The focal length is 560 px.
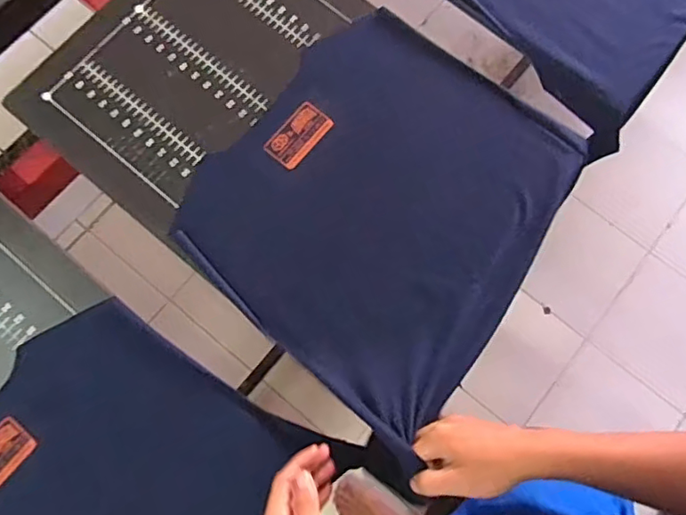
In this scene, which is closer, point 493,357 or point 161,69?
point 161,69

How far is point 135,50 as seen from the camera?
742 mm

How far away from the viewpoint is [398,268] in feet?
2.102

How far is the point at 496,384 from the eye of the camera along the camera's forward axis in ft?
4.790

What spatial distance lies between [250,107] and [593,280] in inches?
46.10

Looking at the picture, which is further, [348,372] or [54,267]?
[54,267]

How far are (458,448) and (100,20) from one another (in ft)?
2.271

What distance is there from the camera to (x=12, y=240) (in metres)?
0.694

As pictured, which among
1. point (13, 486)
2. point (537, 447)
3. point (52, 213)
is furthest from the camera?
point (52, 213)

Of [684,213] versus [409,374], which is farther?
[684,213]

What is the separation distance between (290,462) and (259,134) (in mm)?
387

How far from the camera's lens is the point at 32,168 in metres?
0.769

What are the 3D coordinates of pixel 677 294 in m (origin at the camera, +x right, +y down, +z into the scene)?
(0.940, 0.103, 1.505)

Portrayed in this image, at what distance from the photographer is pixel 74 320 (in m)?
0.667

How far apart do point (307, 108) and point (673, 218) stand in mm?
1282

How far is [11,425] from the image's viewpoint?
2.132 feet

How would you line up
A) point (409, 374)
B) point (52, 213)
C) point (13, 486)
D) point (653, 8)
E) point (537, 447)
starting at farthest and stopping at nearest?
point (52, 213) > point (653, 8) > point (13, 486) > point (409, 374) > point (537, 447)

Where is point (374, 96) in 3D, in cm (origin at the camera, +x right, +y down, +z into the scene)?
(4.1, -20.0, 69.3)

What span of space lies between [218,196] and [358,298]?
8.34 inches

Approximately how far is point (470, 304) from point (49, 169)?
58.2 centimetres

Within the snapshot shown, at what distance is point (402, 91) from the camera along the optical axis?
27.16 inches

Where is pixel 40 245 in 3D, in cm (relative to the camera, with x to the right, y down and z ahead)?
(-35.8, -1.5, 70.5)

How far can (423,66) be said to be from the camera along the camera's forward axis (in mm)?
692
